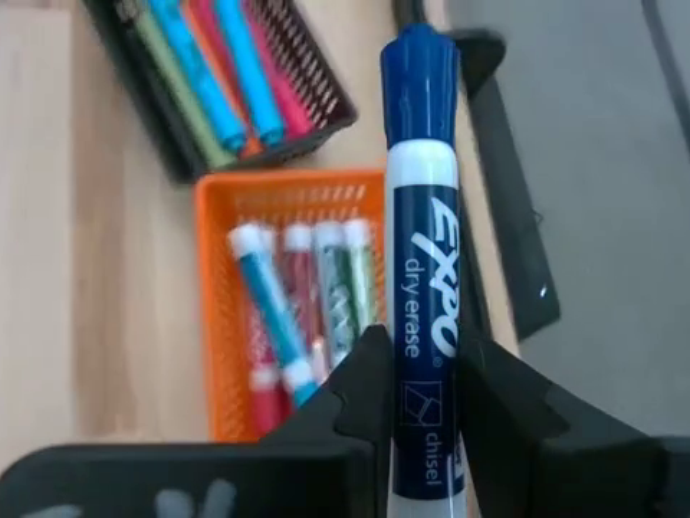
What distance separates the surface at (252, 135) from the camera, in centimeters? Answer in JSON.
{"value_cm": 28.5}

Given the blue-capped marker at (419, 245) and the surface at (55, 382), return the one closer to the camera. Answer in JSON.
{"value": "blue-capped marker at (419, 245)"}

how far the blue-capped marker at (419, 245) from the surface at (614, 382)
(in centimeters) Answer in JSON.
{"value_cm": 137.0}

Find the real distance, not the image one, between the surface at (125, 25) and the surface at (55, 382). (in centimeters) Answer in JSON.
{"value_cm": 20.8}

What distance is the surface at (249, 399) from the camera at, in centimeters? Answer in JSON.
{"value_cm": 26.5}

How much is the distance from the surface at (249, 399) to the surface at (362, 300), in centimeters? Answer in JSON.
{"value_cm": 8.6}

